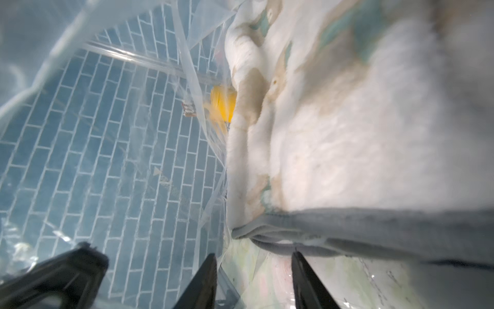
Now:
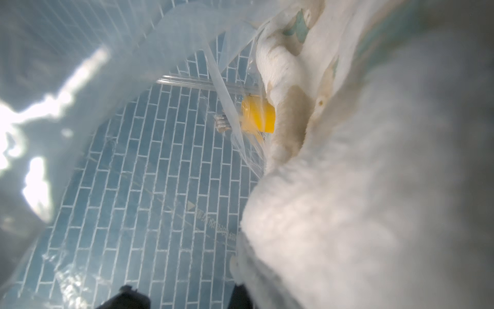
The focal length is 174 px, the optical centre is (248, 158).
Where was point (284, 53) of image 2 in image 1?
[249, 42]
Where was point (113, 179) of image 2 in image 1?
[57, 158]
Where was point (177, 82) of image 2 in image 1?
[143, 62]
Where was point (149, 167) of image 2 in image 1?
[104, 149]
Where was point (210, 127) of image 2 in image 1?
[177, 114]
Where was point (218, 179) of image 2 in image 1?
[182, 167]
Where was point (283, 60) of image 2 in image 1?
[247, 48]
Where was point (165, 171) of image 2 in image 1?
[123, 155]
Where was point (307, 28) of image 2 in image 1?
[269, 24]
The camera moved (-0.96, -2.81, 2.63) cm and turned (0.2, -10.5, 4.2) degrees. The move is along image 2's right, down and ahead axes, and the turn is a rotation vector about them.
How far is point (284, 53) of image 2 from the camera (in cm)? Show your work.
In image 1: (249, 42)
Lens distortion: small, but non-square pixels can throw off triangulation
Depth ≈ 17.9 cm
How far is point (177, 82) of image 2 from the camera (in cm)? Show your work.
In image 1: (143, 62)
Lens distortion: small, but non-square pixels can throw off triangulation
Depth ≈ 75.0 cm
